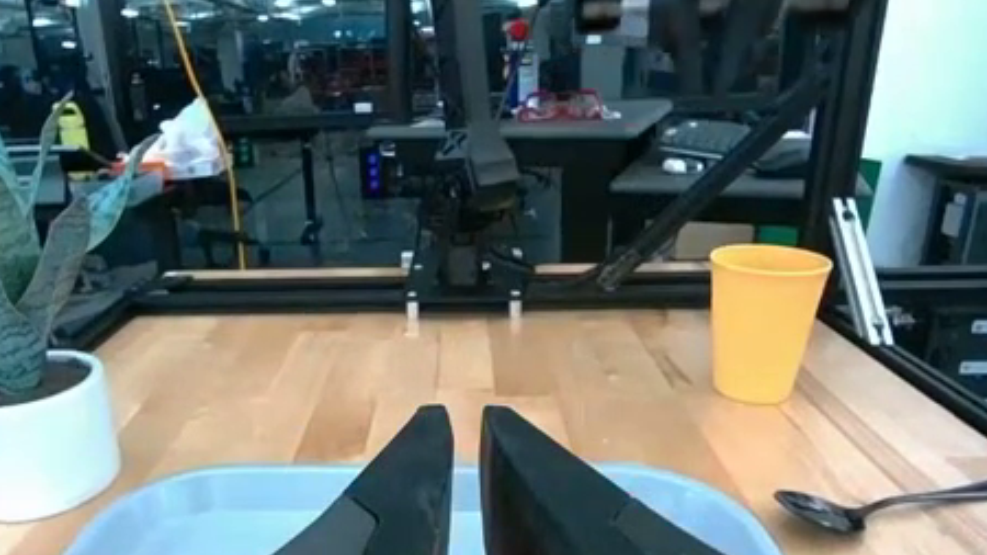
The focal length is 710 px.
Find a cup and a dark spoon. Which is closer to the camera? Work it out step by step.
Cup: pixel (766, 277), depth ≈ 50.1 cm
Dark spoon: pixel (843, 518), depth ≈ 39.1 cm
Depths: 39.1 < 50.1
Closer to the camera: dark spoon
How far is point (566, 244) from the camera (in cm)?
118.8
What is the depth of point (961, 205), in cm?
285.0
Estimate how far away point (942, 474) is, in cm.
44.2
